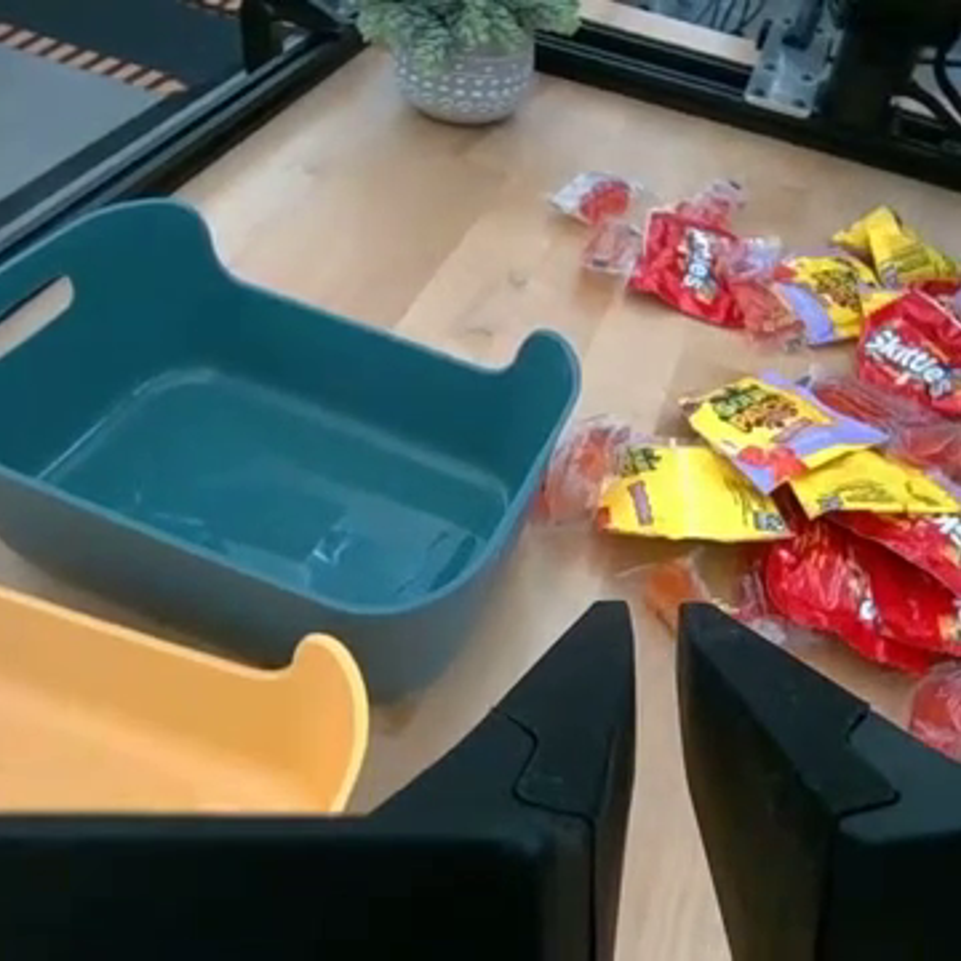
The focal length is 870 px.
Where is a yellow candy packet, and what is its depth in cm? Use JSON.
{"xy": [679, 495], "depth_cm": 36.2}
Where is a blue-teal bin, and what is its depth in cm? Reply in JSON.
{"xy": [228, 455], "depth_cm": 35.8}
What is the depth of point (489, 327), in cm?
44.5
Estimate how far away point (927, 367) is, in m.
0.443
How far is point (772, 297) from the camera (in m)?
0.489
